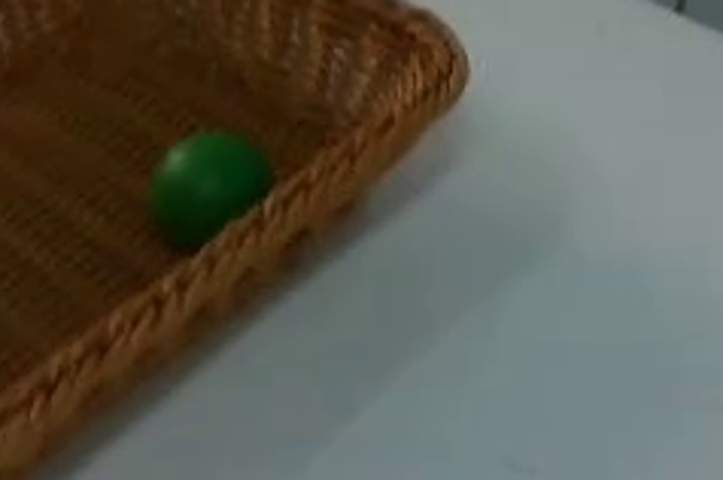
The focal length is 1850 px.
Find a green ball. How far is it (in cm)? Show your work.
Location: (214, 174)
Edge pixels: (155, 220), (252, 147)
Span in pixels = sqrt((252 - 155)^2 + (220 - 147)^2) = 121 px
Real span ≈ 4.2 cm
Depth = focal length * real span / span in pixels = 1850 * 4.2 / 121 = 64.2 cm
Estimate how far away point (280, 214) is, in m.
0.600
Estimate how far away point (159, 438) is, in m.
0.613
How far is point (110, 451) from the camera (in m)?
0.608
